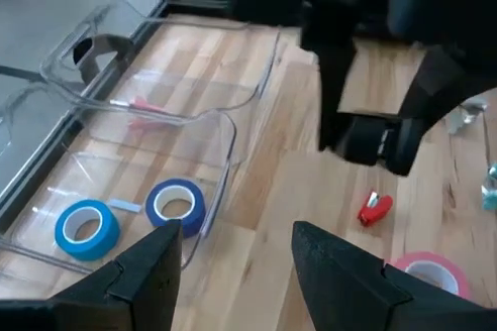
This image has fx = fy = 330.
Suppose someone pokes the light blue tape roll at (89, 210) so it slides right in the picture; does it go toward the centre or away from the centre of the frame?
toward the centre
In a mirror-image copy of the picture, is the pink roll at (425, 265) farther right than the light blue tape roll at (89, 210)?
no
